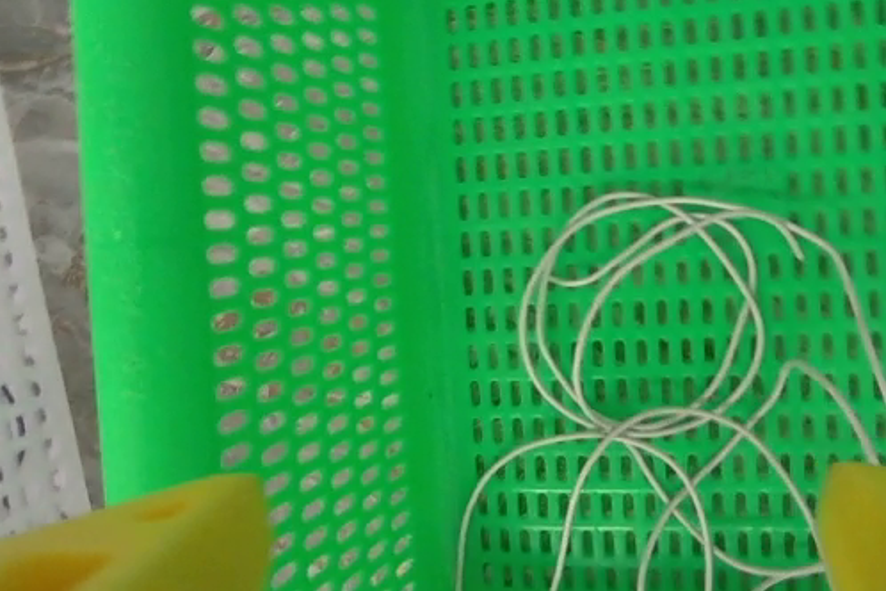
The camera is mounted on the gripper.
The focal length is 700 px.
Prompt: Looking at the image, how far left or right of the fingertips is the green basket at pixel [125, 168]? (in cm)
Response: left 8.0

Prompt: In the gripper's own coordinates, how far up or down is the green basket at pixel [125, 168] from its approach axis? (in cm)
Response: up 2.8

